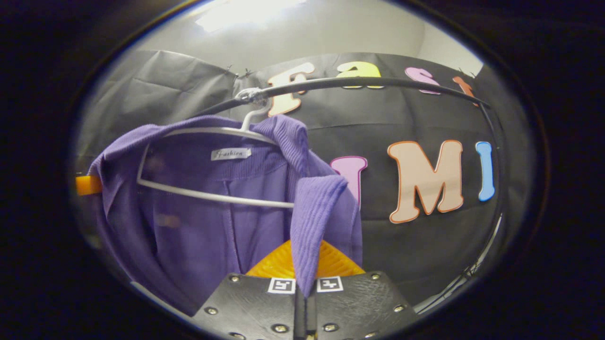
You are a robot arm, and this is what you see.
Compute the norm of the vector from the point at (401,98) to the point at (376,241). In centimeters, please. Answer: The distance is about 62.3 centimeters.
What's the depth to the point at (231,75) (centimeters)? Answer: It's about 72.2 centimeters away.
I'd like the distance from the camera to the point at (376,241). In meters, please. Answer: 0.417 meters or so.
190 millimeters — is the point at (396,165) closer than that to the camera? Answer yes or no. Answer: No.
